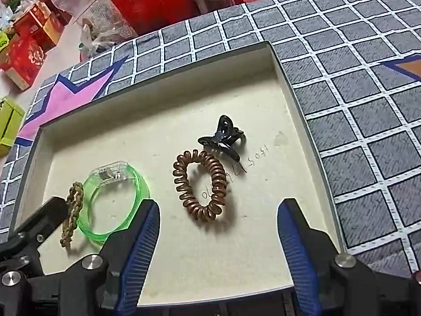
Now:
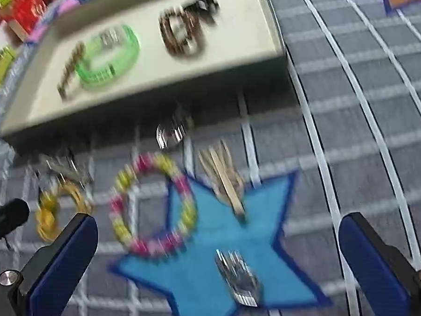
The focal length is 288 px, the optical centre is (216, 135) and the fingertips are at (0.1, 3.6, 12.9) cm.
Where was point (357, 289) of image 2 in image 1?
out of view
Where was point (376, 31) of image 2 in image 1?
out of view
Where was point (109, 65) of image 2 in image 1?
[117, 223]
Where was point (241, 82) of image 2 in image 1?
[287, 290]
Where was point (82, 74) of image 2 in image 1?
[86, 231]
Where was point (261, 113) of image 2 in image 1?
[310, 315]
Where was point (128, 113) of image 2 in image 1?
[154, 309]
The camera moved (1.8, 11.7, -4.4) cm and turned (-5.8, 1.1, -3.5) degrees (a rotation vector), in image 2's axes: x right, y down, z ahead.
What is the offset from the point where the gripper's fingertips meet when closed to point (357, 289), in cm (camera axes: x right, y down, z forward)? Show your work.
Same point in image 1: out of view, so can't triangulate
Depth ≈ 12.6 cm
Right of the camera ≈ 7.6 cm
Down from the camera ≈ 8.4 cm
Offset = (right, down, depth) - fingertips = (7.6, 8.4, 12.6) - (0.1, 3.6, 12.9) = (7.5, 4.8, -0.3) cm
Would closing now pinch that exact spot? no
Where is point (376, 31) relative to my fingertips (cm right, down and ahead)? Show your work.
Same point in image 1: out of view, so can't triangulate
Depth ≈ 21.5 cm
Right of the camera ≈ 14.1 cm
Down from the camera ≈ -9.2 cm
Offset = (right, down, depth) - fingertips = (14.1, -9.2, 21.5) - (0.1, 3.6, 12.9) = (14.0, -12.8, 8.6) cm
Would closing now pinch that exact spot? no
